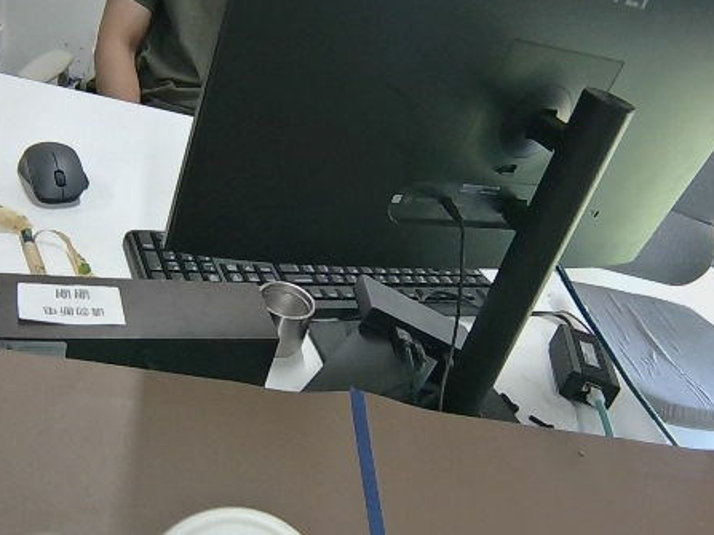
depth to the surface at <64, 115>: 39 inches.
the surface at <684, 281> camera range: 72 inches.
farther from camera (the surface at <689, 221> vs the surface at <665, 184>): The surface at <689, 221>.
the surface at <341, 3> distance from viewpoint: 19 inches.
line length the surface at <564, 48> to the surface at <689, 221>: 54 inches.
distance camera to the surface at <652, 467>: 23 inches.
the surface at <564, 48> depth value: 22 inches.
